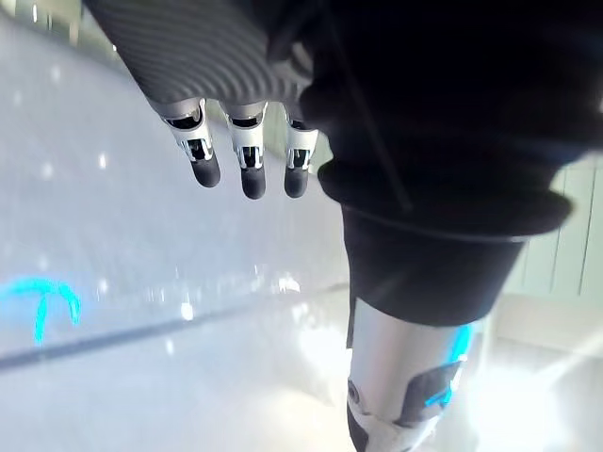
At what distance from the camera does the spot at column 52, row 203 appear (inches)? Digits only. 6.5
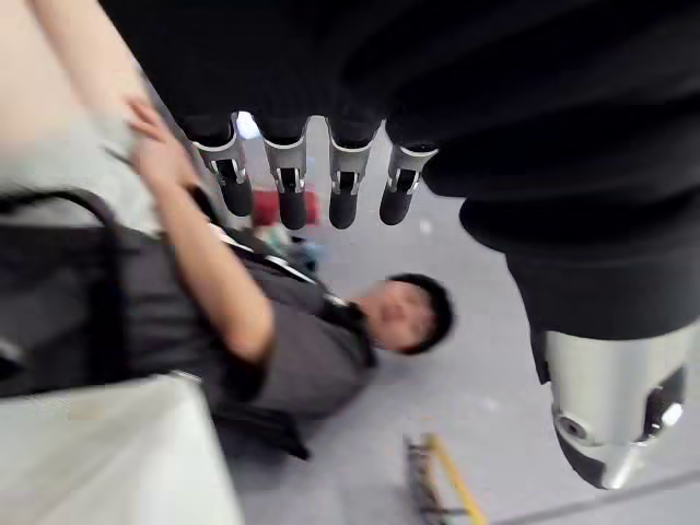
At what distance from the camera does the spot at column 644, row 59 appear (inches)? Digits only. 1.7
